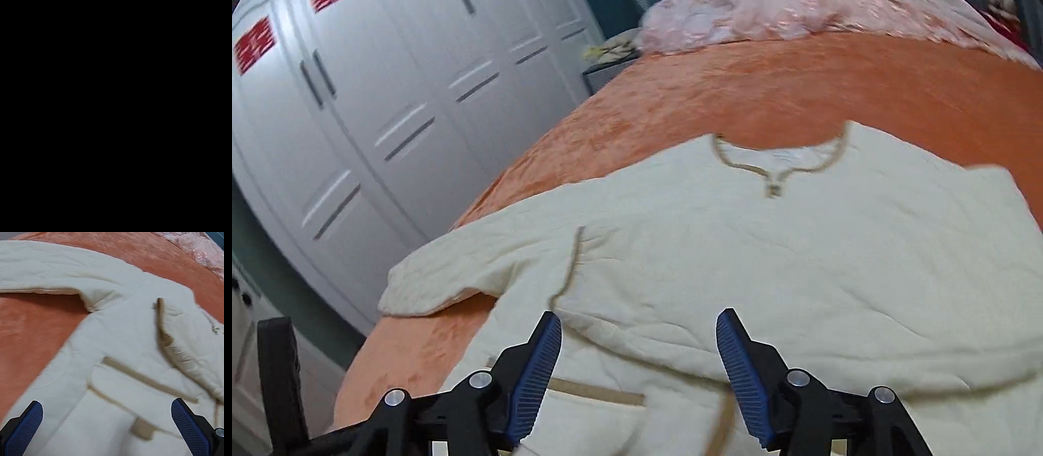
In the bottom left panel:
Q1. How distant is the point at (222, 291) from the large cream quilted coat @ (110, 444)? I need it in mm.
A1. 968 mm

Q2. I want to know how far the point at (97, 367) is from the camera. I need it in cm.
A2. 16.1 cm

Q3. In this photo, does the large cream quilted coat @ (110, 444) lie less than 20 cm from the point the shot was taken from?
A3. yep

